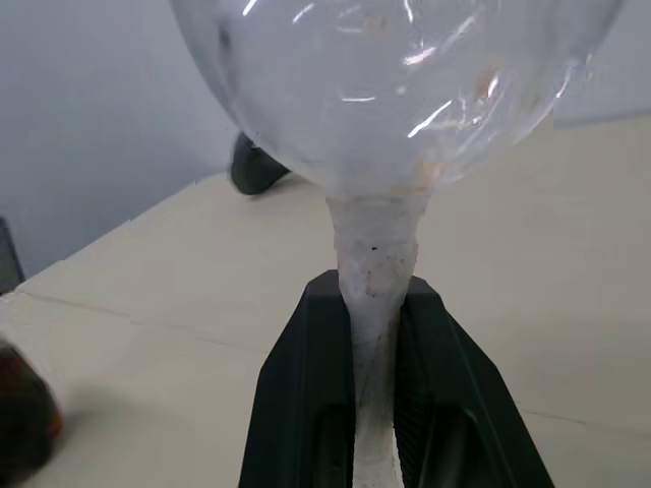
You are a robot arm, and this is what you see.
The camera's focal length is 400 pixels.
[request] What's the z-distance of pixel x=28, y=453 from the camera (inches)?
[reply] 9.3 in
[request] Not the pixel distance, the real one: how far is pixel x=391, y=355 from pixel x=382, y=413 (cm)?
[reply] 1.2 cm
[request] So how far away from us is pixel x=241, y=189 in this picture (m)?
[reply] 0.548 m
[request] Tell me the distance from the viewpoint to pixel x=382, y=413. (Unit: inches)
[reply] 3.0 in
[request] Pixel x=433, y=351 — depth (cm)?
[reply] 6.4 cm
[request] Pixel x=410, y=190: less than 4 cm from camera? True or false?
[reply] false
